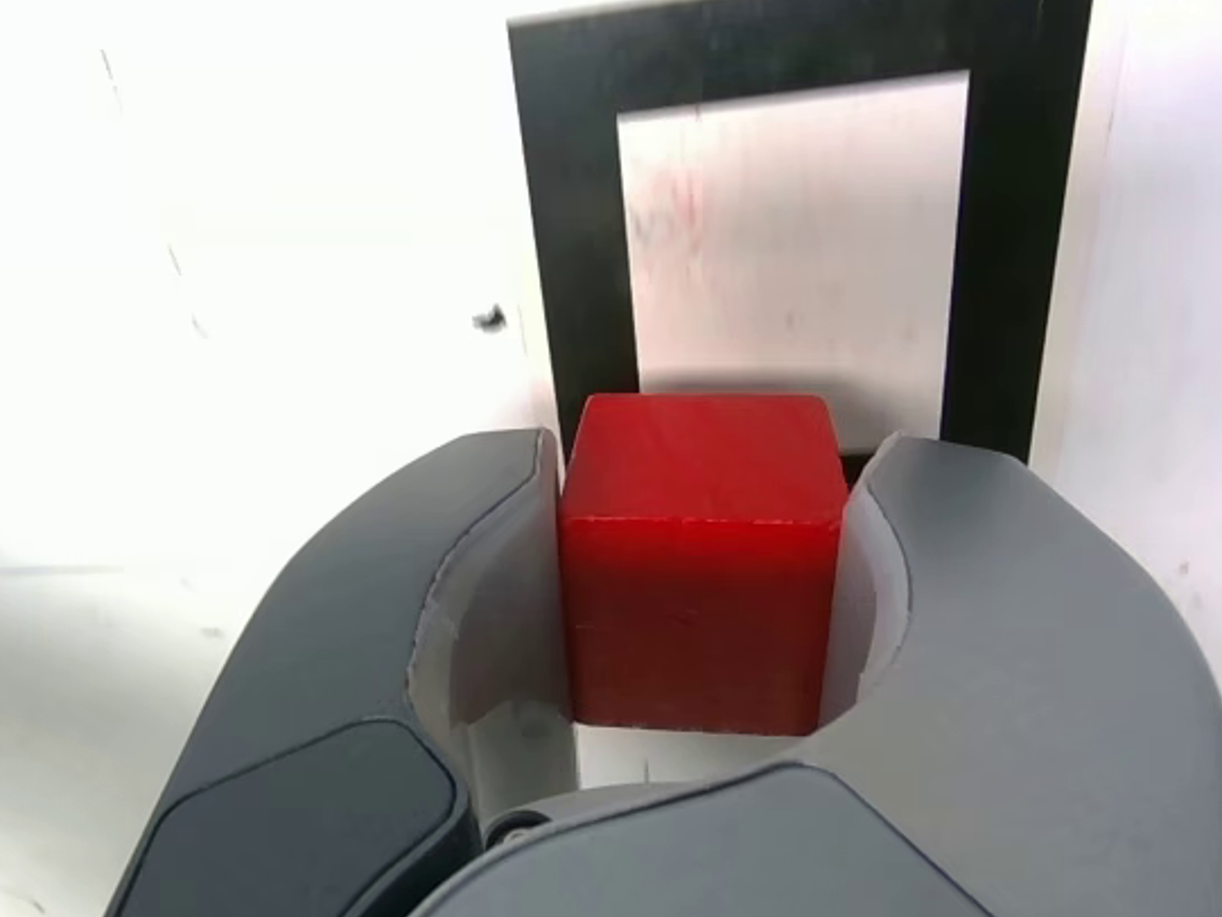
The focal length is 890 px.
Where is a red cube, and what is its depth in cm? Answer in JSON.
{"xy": [703, 559], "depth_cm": 11.7}
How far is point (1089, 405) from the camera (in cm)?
17.5
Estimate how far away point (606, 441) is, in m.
0.136
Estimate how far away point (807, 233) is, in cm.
16.7
